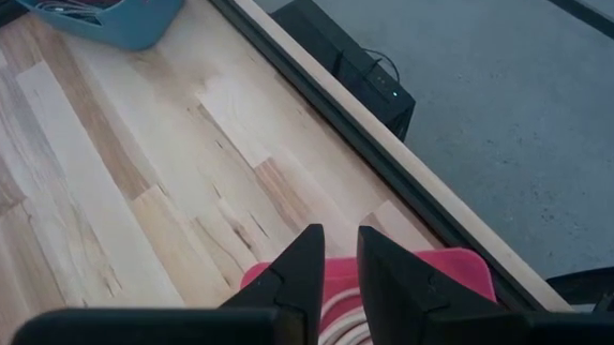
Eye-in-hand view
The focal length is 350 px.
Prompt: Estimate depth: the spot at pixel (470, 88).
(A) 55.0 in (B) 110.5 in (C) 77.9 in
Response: (A)

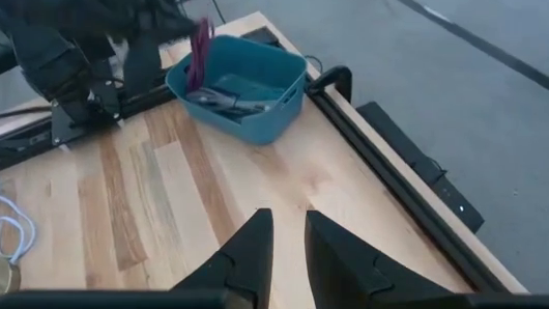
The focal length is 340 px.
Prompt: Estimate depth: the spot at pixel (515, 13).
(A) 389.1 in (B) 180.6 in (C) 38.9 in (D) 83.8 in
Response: (D)

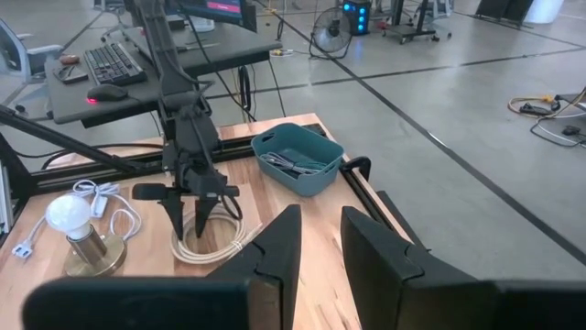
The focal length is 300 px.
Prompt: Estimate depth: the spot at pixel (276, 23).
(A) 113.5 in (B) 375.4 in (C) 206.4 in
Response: (C)

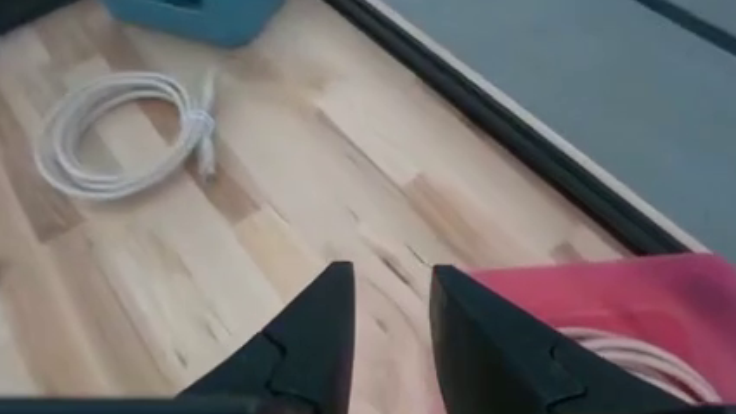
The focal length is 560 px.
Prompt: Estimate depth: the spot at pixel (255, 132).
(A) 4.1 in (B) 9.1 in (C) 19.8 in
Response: (C)

